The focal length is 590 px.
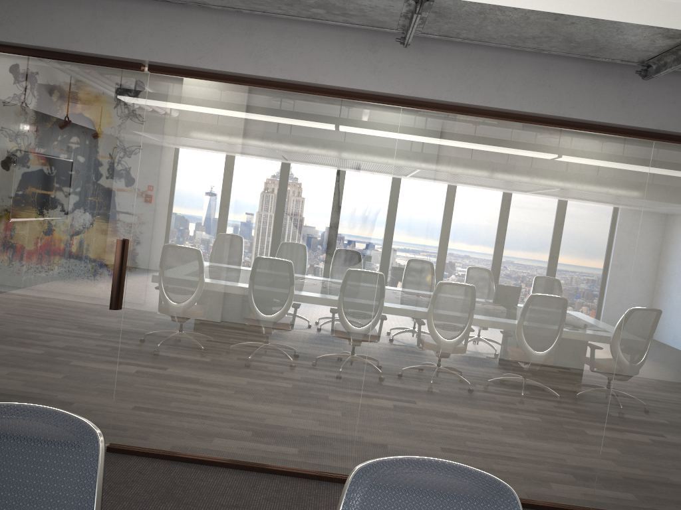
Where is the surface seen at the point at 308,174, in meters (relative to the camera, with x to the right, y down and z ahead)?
(-0.20, -0.49, 3.63)

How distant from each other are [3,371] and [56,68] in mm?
1929

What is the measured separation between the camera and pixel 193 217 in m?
3.65

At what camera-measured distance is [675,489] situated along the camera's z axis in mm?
3752

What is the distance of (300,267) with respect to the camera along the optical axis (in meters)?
3.67

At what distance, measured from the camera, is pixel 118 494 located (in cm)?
326

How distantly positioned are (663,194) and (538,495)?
2.04 meters

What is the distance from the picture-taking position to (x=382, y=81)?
11.4 ft

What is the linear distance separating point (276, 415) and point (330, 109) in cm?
195

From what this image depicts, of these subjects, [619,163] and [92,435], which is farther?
[619,163]

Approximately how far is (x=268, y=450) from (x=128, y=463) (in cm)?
86

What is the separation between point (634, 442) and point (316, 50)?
313cm

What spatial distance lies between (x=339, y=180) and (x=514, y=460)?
2089 mm

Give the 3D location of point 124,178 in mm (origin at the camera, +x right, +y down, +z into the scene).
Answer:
(-1337, -470, 3642)

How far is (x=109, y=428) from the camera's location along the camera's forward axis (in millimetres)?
3760

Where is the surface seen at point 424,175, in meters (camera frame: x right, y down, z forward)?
(0.52, -0.49, 3.62)

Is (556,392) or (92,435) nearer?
(92,435)

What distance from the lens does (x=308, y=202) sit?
3.64m

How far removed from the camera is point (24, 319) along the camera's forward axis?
3711mm

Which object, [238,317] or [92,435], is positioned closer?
[92,435]

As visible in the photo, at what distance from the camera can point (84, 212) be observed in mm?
3660
